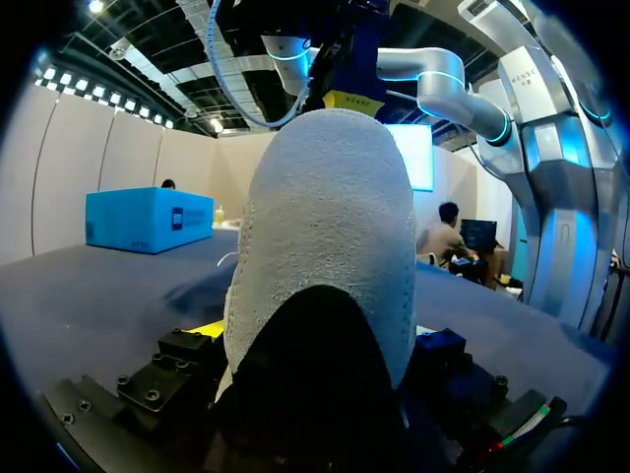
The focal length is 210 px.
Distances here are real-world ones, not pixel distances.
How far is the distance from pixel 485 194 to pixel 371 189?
3.360 m

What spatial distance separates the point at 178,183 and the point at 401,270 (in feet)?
9.178

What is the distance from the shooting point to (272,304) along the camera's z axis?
0.065 metres

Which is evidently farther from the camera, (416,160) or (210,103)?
(210,103)

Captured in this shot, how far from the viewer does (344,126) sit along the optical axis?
0.252 ft

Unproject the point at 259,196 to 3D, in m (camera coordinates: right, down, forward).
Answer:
(-0.021, -0.017, 0.076)

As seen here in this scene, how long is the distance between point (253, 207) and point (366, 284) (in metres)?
0.050

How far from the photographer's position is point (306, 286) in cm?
6.5

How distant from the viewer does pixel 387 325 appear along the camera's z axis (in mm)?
64

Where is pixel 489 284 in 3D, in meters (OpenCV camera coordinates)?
(2.078, 0.503, 1.761)

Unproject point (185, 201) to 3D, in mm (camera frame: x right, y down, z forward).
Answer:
(-337, -105, 468)

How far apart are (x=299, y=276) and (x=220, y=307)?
158 mm

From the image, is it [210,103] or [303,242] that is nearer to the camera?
[303,242]

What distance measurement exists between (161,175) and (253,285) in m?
2.700

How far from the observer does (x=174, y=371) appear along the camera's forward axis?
49 mm

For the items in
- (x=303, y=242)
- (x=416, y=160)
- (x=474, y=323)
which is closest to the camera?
(x=303, y=242)

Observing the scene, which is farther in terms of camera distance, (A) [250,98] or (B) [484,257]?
(A) [250,98]

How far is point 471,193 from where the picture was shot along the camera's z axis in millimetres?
2282

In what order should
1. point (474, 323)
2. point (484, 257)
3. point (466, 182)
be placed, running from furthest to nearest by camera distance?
point (466, 182), point (484, 257), point (474, 323)

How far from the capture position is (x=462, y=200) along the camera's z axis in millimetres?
2229

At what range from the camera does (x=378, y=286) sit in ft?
0.214

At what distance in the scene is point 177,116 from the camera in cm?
435.1
